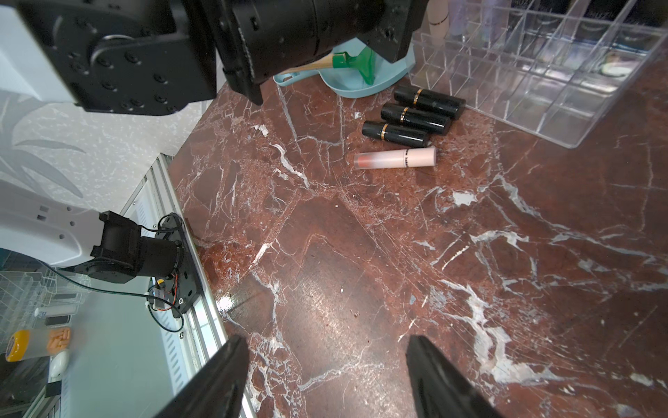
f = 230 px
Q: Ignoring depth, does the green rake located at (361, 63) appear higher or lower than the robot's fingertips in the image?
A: Higher
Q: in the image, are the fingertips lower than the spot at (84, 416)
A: Nope
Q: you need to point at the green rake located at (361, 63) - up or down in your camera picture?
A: up
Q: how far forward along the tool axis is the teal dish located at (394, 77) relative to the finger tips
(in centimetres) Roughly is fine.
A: 28
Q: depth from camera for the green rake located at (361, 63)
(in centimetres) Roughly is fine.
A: 33
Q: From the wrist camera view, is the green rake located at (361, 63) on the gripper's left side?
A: Nope
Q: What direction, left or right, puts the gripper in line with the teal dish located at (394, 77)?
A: right
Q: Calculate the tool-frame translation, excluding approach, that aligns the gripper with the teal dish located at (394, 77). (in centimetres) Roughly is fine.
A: right: 8; up: 10
